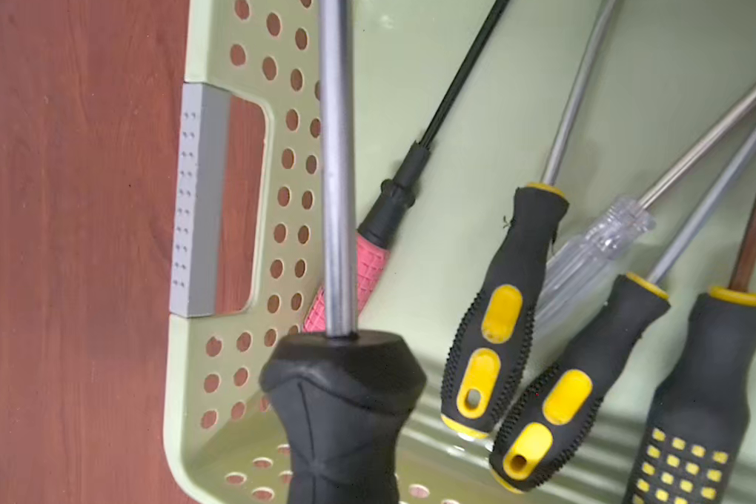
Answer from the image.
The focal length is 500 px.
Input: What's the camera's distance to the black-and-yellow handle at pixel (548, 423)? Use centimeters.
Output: About 17.4 cm.
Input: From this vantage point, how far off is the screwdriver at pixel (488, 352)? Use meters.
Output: About 0.178 m.
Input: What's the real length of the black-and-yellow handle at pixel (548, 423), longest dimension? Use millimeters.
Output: About 82 mm.
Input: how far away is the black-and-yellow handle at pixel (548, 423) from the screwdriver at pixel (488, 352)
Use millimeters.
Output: About 31 mm.
